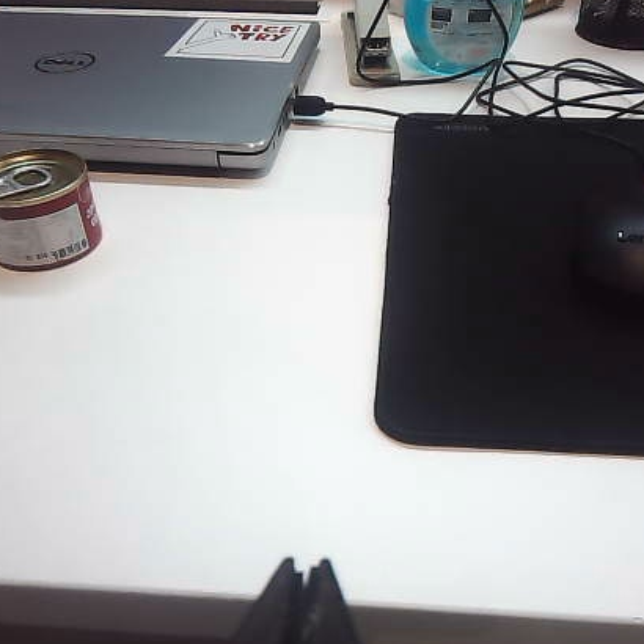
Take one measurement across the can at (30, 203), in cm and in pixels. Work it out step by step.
Real span ≈ 6.3 cm
Edge pixels: (17, 151), (47, 270)
Span in pixels = √((47 - 17)² + (270 - 151)²) = 123 px
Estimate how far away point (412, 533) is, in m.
0.232
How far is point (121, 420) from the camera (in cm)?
27.0
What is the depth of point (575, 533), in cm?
23.3
